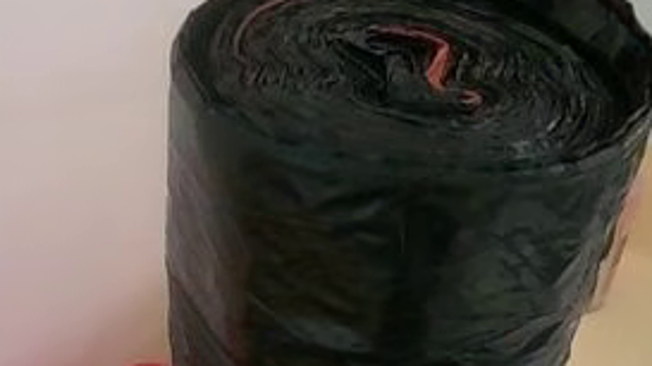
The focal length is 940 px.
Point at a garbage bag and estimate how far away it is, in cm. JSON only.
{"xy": [404, 142], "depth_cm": 8.5}
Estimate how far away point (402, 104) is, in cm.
9.1
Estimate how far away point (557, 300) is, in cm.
9.5
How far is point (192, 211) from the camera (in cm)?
9.7
